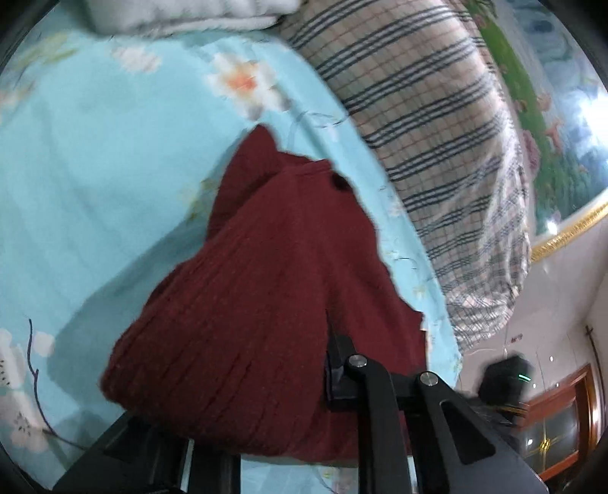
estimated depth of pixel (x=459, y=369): 0.739 metres.
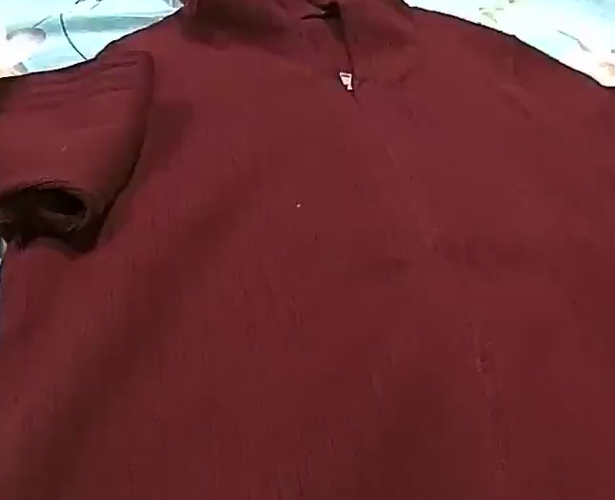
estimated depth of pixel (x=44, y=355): 0.238 metres.
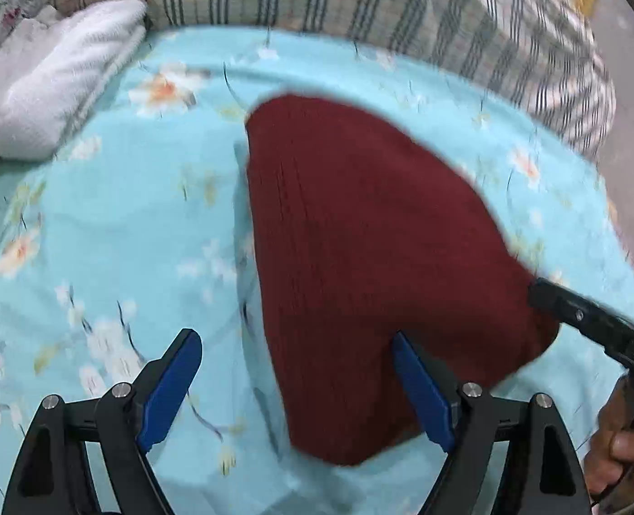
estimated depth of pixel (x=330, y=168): 0.161 metres.
